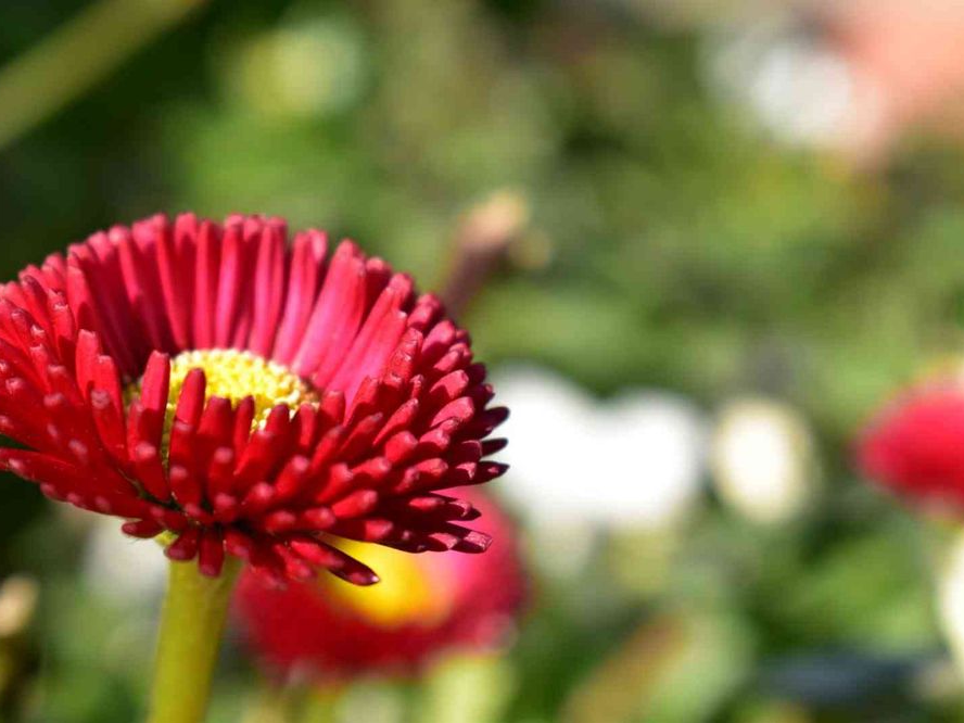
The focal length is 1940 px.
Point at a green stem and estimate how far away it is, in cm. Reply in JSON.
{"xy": [190, 642], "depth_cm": 14.3}
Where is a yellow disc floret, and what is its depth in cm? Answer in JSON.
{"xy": [240, 380], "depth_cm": 15.2}
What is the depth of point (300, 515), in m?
0.13
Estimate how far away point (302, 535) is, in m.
0.13
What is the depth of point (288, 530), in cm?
12.9
